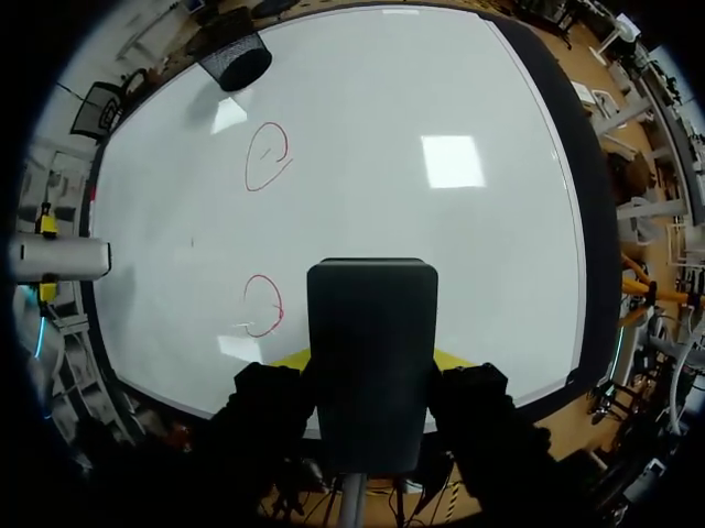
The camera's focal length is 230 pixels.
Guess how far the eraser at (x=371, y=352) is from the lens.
82mm
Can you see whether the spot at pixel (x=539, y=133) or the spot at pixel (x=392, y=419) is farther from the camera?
The spot at pixel (x=539, y=133)
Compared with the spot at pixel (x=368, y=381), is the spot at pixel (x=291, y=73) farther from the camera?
Yep
